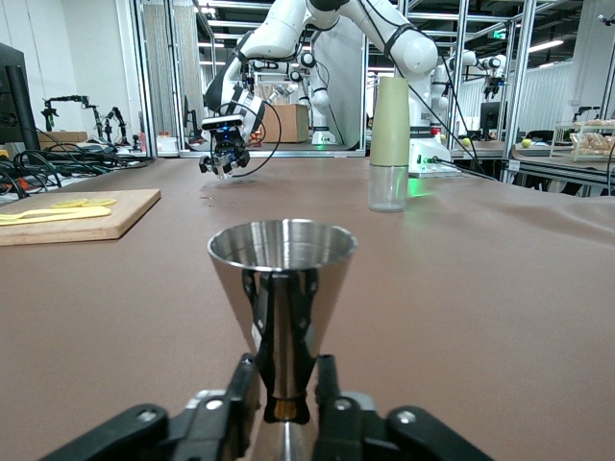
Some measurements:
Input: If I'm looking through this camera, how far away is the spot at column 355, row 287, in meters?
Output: That's 0.361 meters.
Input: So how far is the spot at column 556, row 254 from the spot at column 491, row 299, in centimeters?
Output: That's roughly 18.7 centimeters.
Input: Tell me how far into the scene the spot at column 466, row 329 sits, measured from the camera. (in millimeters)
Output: It's 286 millimeters away.
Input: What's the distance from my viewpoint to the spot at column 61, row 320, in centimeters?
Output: About 29.9 centimeters from the camera.
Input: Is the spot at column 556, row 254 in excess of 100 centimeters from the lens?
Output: no
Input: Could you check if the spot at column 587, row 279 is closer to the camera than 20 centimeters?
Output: no
